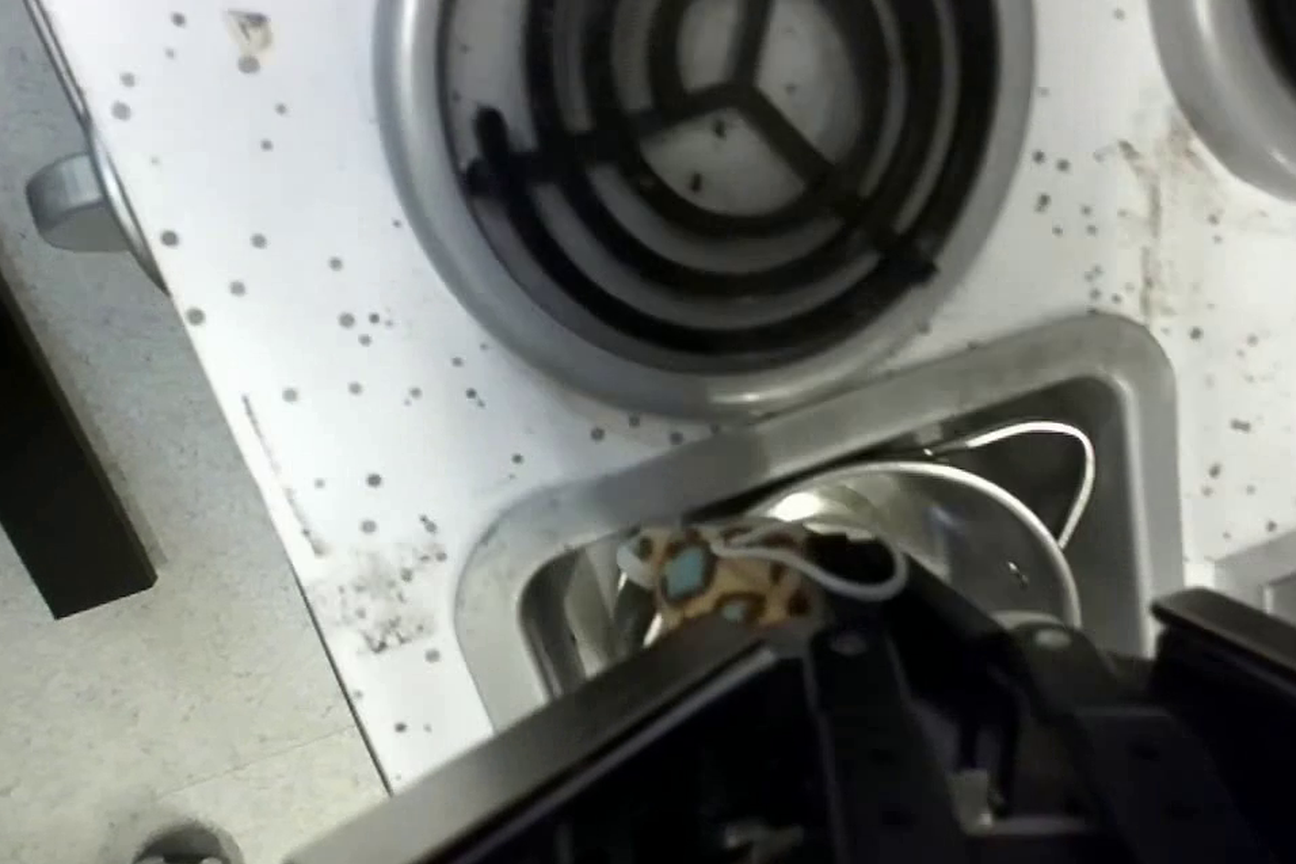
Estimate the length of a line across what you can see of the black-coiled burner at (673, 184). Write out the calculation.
Physical span: about 10.1 cm
Edge pixels: (467, 184), (974, 184)
Apparent span = 974 - 467 = 507 px
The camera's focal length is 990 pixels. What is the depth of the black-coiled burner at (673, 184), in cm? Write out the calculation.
Distance from the camera = focal length * physical span / apparent span = 990 * 10.1 / 507 = 19.7 cm
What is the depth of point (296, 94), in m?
0.18
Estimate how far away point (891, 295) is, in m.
0.21
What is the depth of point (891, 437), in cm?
22.7
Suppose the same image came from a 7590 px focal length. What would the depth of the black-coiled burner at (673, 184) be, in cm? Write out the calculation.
Distance from the camera = focal length * physical span / apparent span = 7590 * 10.1 / 507 = 151.2 cm
